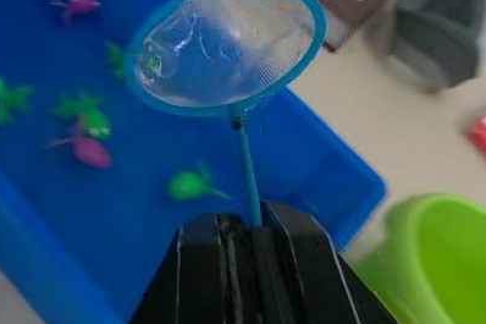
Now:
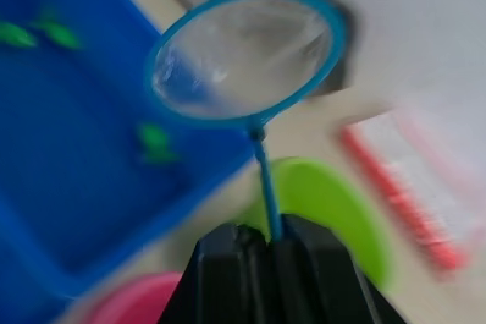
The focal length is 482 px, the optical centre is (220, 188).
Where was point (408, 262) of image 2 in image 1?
out of view
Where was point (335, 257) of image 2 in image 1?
on the gripper
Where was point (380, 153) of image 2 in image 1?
out of view
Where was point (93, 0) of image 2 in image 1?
hidden
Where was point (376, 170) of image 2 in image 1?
out of view
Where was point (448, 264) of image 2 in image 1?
out of view
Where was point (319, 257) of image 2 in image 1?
on the gripper
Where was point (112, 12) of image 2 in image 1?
hidden
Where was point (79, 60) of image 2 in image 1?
hidden
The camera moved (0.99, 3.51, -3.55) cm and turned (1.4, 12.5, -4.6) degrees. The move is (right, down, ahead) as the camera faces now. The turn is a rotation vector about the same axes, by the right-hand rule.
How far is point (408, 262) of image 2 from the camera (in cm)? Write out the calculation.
Same point in image 1: out of view, so can't triangulate
Depth ~ 51.9 cm
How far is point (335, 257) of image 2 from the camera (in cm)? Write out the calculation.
Same point in image 1: it moves with the camera, so can't triangulate
Depth ~ 7.2 cm
